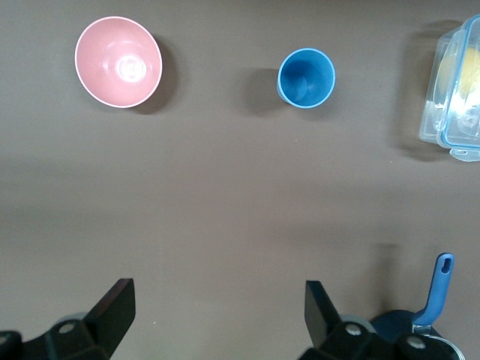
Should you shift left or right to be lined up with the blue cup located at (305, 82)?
right

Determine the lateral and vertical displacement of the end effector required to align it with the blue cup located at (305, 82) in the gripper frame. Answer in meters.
right by 0.126 m, up by 0.193 m

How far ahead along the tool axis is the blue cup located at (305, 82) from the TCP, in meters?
approximately 0.369 m

